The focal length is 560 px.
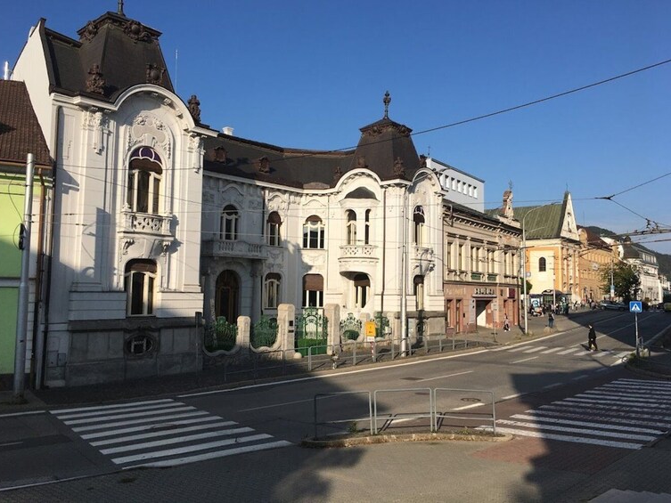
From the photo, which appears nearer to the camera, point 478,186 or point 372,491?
point 372,491

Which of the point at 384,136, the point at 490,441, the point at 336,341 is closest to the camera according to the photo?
the point at 490,441

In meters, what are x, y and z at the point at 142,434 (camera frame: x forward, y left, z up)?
(12.46, 4.29, -4.07)

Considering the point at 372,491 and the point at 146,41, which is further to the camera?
the point at 146,41

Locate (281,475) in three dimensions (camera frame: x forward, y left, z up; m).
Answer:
(9.22, 0.89, -3.68)

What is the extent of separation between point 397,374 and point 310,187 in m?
16.0

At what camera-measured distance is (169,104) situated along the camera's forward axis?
23.6 m

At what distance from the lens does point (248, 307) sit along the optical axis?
1238 inches

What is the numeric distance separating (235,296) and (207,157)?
7.86 meters

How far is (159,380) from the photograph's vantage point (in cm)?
2082

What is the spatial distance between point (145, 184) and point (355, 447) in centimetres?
1604

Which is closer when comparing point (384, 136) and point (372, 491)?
point (372, 491)

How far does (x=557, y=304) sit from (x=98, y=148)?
6365 cm

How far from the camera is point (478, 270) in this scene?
4494 cm

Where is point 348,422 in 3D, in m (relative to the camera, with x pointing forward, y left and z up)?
(13.33, -0.32, -4.05)

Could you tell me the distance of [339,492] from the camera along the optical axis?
8.35m

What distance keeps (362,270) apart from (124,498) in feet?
85.0

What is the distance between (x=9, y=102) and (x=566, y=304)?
62068mm

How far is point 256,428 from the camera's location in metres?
13.1

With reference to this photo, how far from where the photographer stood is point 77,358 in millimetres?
19987

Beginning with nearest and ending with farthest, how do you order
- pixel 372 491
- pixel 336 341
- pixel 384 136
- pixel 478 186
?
1. pixel 372 491
2. pixel 336 341
3. pixel 384 136
4. pixel 478 186

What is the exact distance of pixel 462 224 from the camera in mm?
42280

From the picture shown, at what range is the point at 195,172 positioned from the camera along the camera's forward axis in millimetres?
24497
